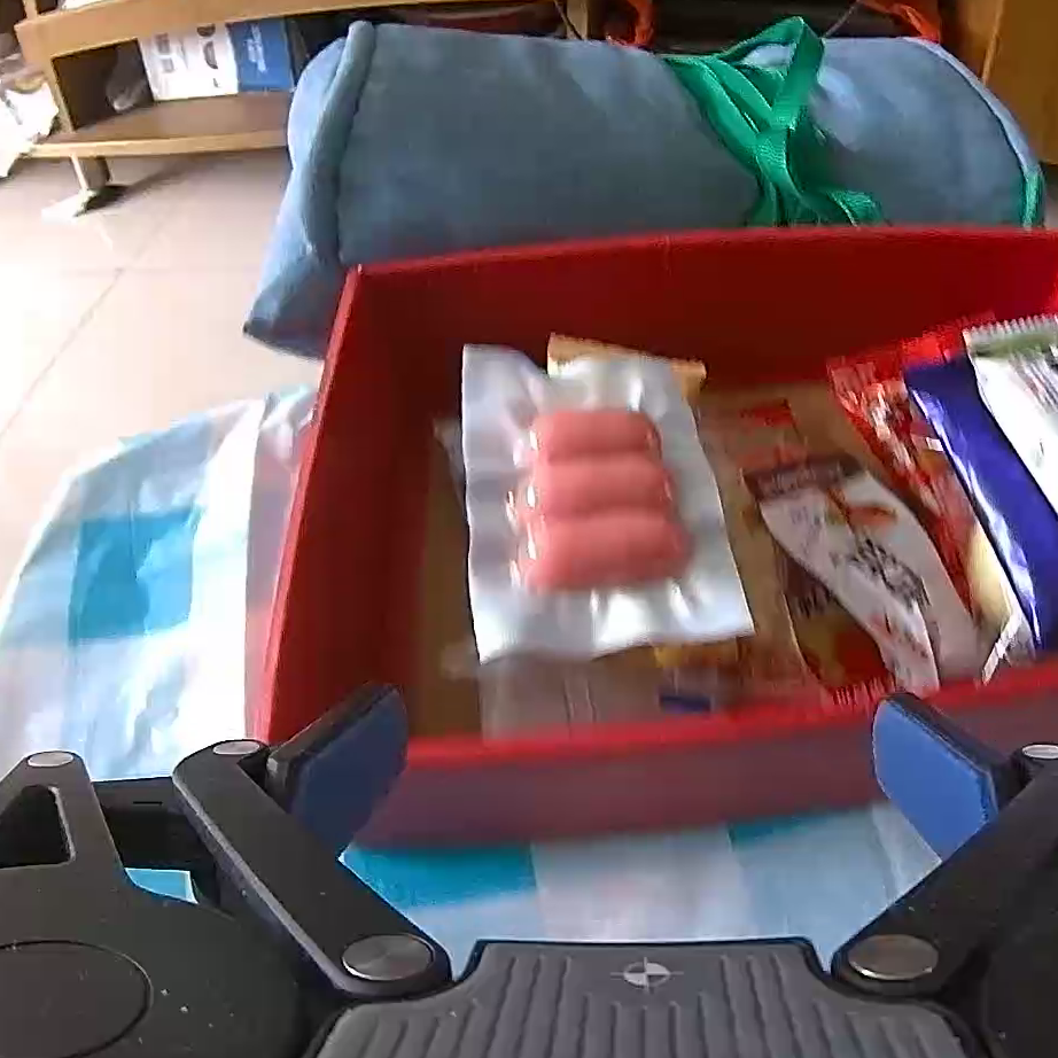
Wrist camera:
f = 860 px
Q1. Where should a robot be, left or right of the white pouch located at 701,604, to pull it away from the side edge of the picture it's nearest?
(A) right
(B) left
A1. B

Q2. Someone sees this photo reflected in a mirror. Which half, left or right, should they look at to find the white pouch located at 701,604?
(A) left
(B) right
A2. A

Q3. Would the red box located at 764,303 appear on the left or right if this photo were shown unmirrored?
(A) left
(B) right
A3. B

